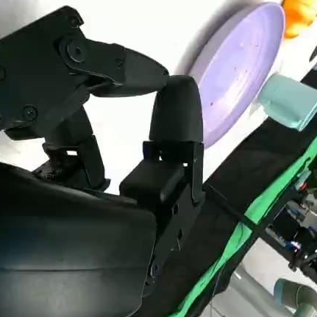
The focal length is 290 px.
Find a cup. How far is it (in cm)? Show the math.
Pixel: (291, 101)
Edges: (278, 123), (298, 82)
Apparent size = √((298 - 278)² + (123 - 82)²) = 46 px
Real size ≈ 8.2 cm
Depth = focal length × real size / apparent size = 290 × 8.2 / 46 = 51.7 cm
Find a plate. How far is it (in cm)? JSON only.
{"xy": [235, 72], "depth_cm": 38.0}
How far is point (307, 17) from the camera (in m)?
0.371
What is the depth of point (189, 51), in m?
0.277
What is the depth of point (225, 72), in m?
0.360
